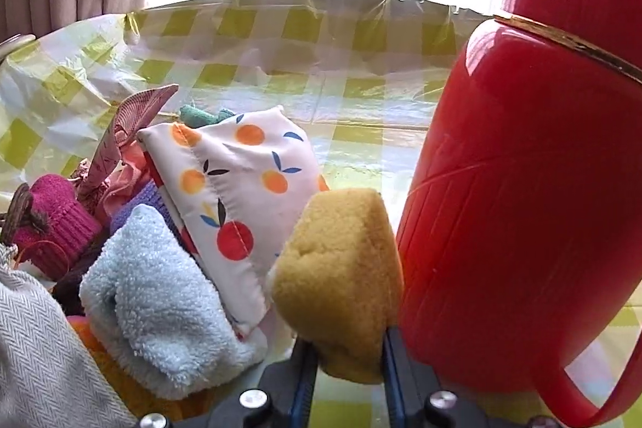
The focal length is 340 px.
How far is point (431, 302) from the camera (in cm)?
14.8
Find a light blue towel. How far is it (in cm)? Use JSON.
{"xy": [154, 310], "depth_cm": 11.2}
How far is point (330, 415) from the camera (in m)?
0.153
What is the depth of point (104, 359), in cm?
11.8
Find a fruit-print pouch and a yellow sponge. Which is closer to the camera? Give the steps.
Fruit-print pouch: pixel (237, 180), depth ≈ 15.9 cm
Yellow sponge: pixel (337, 278), depth ≈ 8.6 cm
Compare the depths: 8.6 < 15.9
Closer to the camera: yellow sponge
